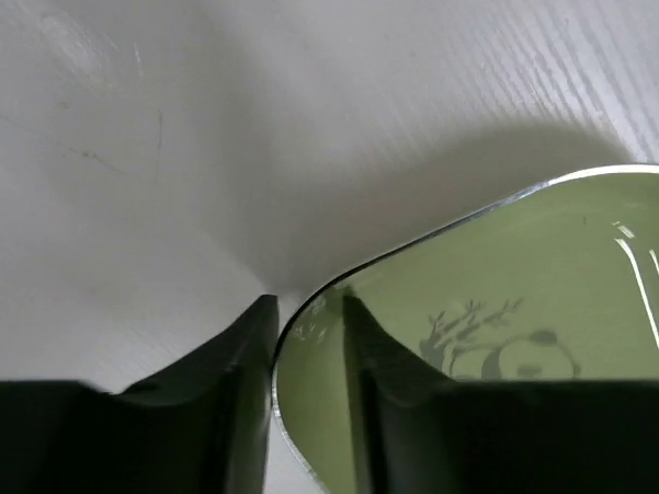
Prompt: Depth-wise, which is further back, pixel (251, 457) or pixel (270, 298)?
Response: pixel (270, 298)

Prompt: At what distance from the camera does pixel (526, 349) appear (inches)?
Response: 5.9

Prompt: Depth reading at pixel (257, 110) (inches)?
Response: 5.0

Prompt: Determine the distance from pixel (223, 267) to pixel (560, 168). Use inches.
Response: 4.5

